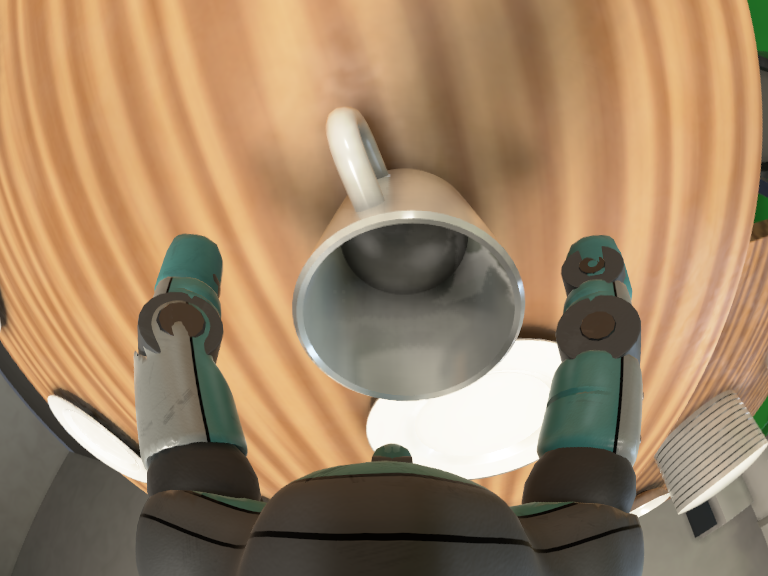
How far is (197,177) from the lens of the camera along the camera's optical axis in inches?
6.67

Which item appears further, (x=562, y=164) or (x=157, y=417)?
(x=562, y=164)

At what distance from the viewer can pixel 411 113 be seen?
0.497ft

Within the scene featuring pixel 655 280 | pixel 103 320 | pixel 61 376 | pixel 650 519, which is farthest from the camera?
pixel 650 519

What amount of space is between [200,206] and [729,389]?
3.660 ft

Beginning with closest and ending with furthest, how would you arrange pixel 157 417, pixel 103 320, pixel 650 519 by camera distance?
pixel 157 417, pixel 103 320, pixel 650 519

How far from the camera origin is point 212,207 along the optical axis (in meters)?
0.180

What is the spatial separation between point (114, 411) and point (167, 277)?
1.490ft

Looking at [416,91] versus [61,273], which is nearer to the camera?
[416,91]

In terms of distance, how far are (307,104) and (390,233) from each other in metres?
0.086

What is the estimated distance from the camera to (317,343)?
0.419 ft

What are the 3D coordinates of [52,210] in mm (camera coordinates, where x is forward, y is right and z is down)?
(175, -299, -70)

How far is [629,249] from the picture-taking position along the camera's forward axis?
0.605ft

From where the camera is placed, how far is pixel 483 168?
0.541 ft

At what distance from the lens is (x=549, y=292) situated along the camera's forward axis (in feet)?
0.673

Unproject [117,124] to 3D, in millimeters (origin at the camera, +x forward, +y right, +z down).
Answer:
(146, -180, -111)

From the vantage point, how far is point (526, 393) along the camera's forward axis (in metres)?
0.253

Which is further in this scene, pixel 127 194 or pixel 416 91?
pixel 127 194

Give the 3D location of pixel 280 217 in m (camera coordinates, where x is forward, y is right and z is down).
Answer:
(0.184, -0.062, -0.042)

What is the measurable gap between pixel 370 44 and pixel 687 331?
0.368 metres

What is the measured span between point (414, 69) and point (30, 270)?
17.15 inches

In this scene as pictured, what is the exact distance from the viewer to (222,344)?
9.46 inches

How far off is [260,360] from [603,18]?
1.121ft
